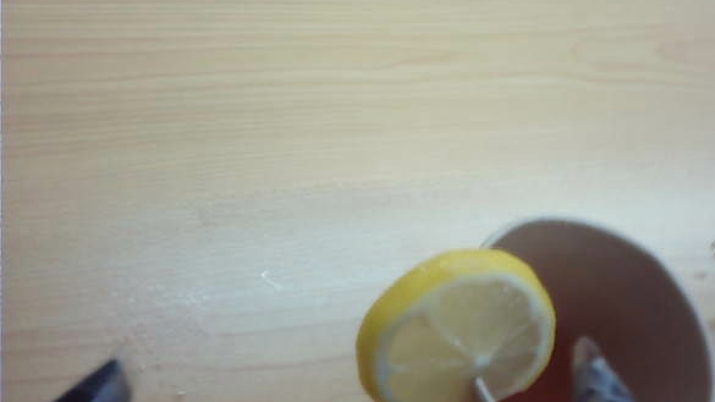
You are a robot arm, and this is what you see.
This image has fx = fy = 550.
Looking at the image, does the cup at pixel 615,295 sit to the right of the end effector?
yes

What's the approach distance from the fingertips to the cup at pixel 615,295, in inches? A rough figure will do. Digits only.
3

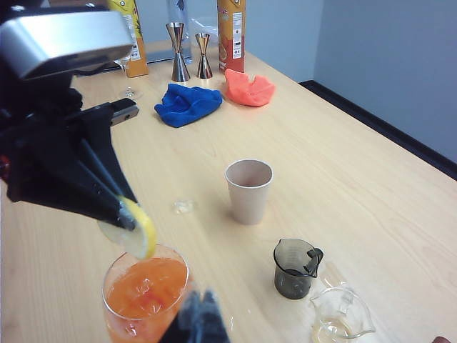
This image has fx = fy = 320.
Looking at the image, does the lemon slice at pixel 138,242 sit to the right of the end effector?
no

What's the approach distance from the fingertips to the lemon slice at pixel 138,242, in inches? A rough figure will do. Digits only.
4

